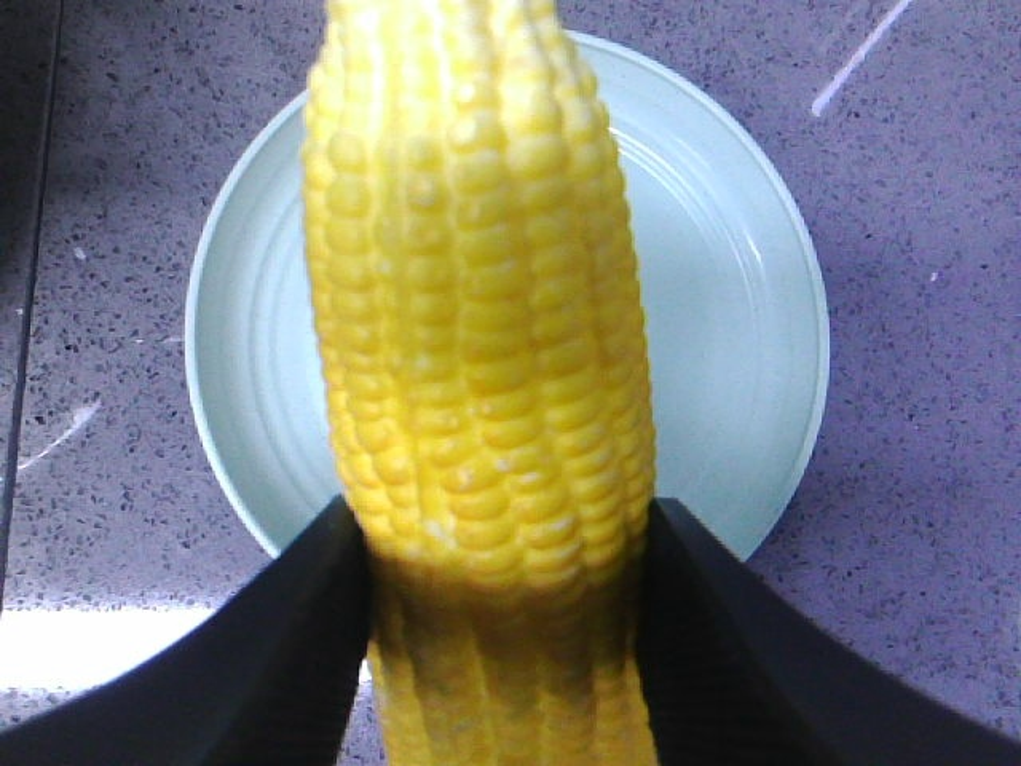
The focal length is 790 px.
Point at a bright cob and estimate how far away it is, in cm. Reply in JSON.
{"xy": [480, 327], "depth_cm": 8.9}
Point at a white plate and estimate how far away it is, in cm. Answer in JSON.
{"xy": [731, 283], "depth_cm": 26.8}
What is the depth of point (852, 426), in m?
0.27
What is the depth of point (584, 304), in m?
0.09
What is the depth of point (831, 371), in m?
0.28
